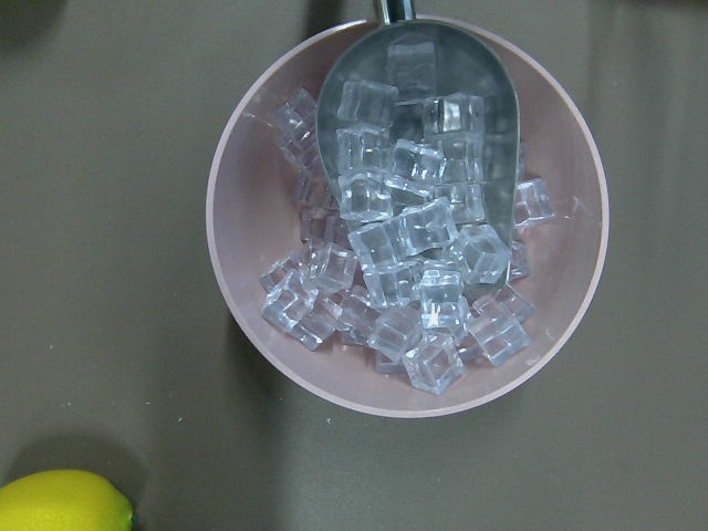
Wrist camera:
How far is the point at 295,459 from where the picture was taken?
About 34.4 cm

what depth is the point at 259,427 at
About 34.4 cm

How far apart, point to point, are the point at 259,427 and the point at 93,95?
About 25.0 cm

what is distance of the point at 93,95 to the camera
About 34.3 cm

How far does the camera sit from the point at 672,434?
About 35.4 cm

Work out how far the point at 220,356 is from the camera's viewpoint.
About 34.3 cm

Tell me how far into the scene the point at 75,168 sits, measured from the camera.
About 34.2 cm

